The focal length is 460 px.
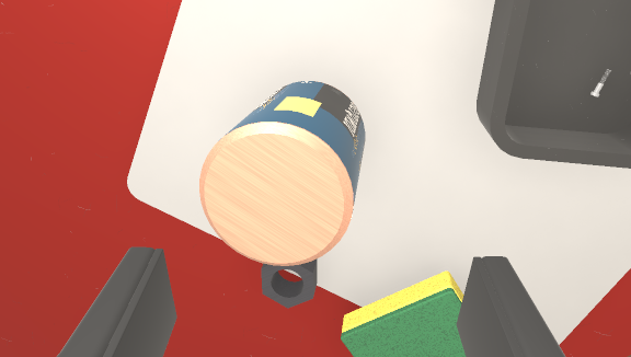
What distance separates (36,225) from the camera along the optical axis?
38.0cm

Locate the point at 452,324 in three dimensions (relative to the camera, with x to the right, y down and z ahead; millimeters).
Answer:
(97, 103, 320)

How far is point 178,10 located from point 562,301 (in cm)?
33.5

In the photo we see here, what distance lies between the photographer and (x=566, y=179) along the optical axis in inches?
11.69

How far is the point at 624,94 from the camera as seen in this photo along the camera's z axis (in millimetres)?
270

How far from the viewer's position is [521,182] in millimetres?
302

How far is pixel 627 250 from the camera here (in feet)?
1.01

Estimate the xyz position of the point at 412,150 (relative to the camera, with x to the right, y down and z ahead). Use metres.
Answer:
(0.065, -0.019, 0.306)

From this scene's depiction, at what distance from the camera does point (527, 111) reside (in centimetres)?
28.2

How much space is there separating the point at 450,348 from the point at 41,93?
0.35m

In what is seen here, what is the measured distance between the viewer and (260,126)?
201mm

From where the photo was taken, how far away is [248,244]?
0.730 ft

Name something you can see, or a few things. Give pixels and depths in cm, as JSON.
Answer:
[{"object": "tray", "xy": [617, 21], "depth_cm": 25.6}, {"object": "nut", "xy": [289, 288], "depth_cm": 35.2}, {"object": "sponge", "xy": [408, 332], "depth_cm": 32.8}, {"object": "bolt", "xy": [600, 84], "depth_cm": 26.6}, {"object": "can", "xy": [286, 175], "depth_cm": 20.6}]
